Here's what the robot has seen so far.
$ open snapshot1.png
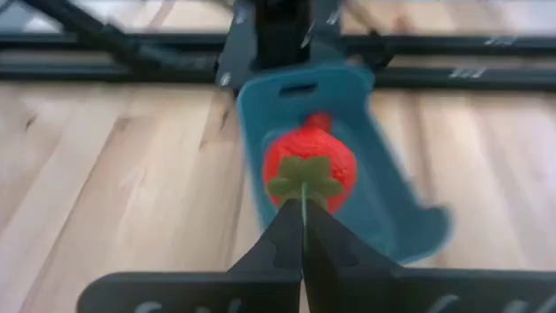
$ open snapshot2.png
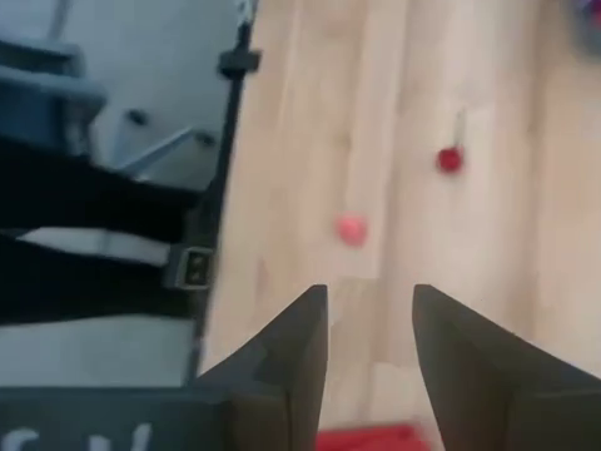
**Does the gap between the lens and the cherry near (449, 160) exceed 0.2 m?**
Yes.

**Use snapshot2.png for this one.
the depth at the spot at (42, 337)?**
Roughly 1.713 m from the viewpoint.

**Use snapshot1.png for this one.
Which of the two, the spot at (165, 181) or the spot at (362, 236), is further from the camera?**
The spot at (165, 181) is the more distant one.

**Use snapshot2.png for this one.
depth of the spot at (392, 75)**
About 0.423 m.

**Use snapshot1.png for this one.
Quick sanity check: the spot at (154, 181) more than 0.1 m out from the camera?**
Yes.

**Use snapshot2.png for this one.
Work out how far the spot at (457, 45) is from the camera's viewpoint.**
Its depth is about 0.397 m.

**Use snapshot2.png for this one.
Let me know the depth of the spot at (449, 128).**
The depth is 0.387 m.

